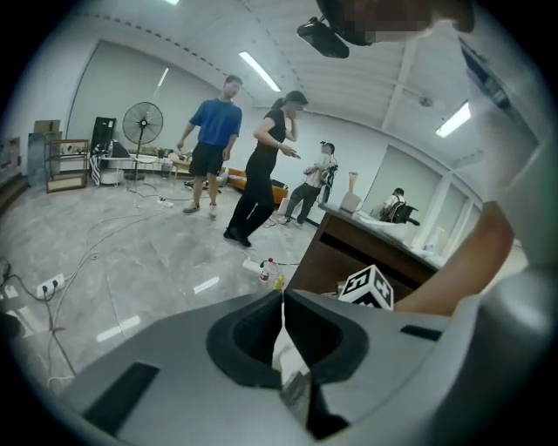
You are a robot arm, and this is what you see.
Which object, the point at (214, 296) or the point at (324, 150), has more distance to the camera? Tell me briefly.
The point at (324, 150) is further away.
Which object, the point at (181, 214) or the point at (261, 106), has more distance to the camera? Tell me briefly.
The point at (261, 106) is further away.
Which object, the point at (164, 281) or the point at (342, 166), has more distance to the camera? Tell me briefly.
The point at (342, 166) is further away.
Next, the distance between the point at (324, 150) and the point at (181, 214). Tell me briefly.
The distance is about 2.49 m.
